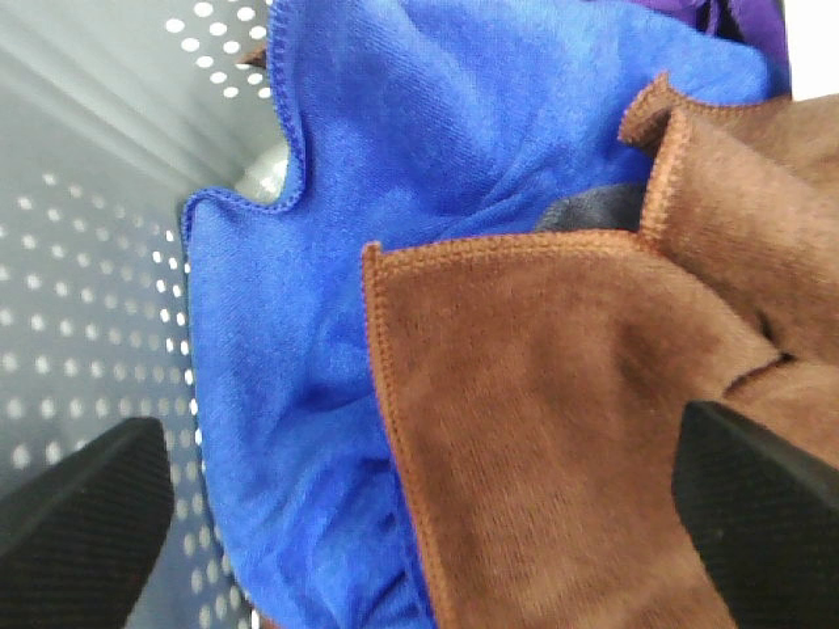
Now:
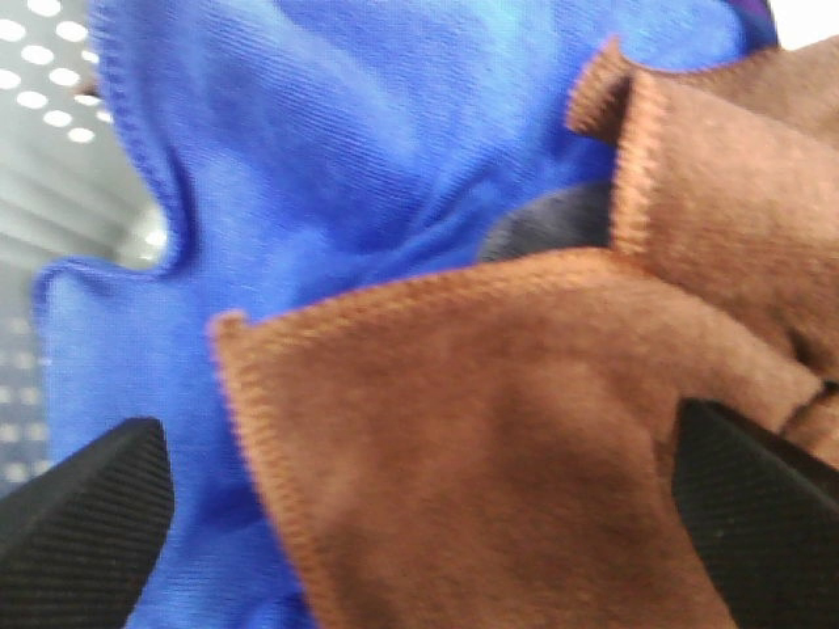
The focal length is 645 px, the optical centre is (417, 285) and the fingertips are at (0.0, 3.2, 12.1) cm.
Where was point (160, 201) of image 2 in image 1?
[294, 153]
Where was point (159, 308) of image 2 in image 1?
[272, 238]
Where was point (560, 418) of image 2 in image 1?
[582, 354]
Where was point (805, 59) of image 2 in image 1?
[807, 111]
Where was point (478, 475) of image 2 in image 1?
[518, 386]
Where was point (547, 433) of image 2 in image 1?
[571, 363]
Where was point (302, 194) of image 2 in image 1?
[399, 163]
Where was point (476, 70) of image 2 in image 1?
[552, 82]
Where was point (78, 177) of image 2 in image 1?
[221, 125]
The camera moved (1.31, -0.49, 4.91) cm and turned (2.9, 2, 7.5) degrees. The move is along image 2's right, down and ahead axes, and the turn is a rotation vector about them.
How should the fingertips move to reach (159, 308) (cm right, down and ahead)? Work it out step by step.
Match in image 1: (272, 238)
Lens distortion: small
Corrected for the turn = (272, 238) rotated by (-2.9, -2, -7.5) degrees = (246, 291)
Disparity in x = 246 - 159 = 87 px
Pixels from centre = 246 - 417 = -171 px
Depth = (focal length * move right - pixels from centre * move ahead) / disparity = (645 * 1.31 - (-171) * 4.91) / 87 = (844.95 - (-839.61)) / 87 = 1684.56 / 87 = 19.4 cm
Right of the camera = (x - centre x) * depth / focal length = (159 - 417) * 19.4 / 645 = -7.8 cm
Down from the camera = (y - centre y) * depth / focal length = (308 - 285) * 19.4 / 645 = 0.7 cm
From the fingertips = (right, down, depth) - fingertips = (-7.8, 0.7, 19.4) - (0.0, 3.2, 12.1) = (-7.8, -2.5, 7.3) cm
Would the fingertips close on that exact spot? no
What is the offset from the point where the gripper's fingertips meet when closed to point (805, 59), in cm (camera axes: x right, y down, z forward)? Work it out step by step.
Match in image 1: (807, 111)
Lens distortion: small
Corrected for the turn = (807, 111) rotated by (-2.9, -2, -7.5) degrees = (749, 102)
Disparity in x = 749 - 805 = -56 px
Pixels from centre = 749 - 417 = 332 px
Depth = (focal length * move right - pixels from centre * move ahead) / disparity = (645 * 1.31 - 332 * 4.91) / (-56) = (844.95 - 1630.12) / (-56) = -785.17 / (-56) = 14.0 cm
Right of the camera = (x - centre x) * depth / focal length = (805 - 417) * 14.0 / 645 = 8.4 cm
Down from the camera = (y - centre y) * depth / focal length = (59 - 285) * 14.0 / 645 = -4.9 cm
From the fingertips = (right, down, depth) - fingertips = (8.4, -4.9, 14.0) - (0.0, 3.2, 12.1) = (8.4, -8.1, 1.9) cm
Would the fingertips close on that exact spot? no
